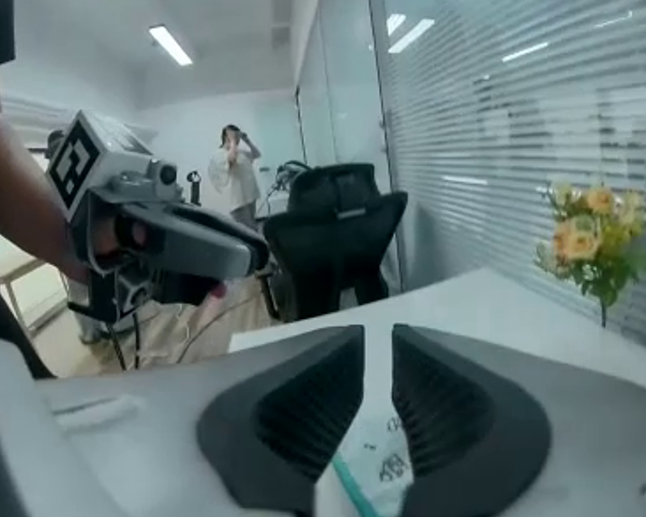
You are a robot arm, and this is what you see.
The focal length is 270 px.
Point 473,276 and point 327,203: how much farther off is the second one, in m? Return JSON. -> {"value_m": 0.22}
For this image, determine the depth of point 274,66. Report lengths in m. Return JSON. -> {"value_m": 3.83}
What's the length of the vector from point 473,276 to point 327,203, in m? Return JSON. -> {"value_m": 0.49}
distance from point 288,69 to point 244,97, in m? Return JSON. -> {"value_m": 0.90}
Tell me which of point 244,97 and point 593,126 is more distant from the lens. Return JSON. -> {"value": "point 244,97"}
